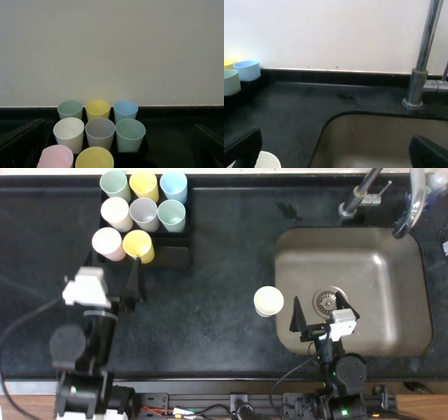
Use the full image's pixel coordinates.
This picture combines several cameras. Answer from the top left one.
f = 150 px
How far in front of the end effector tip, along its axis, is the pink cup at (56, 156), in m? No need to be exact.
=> approximately 0.13 m
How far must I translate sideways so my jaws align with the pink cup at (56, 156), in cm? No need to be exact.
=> 12 cm left
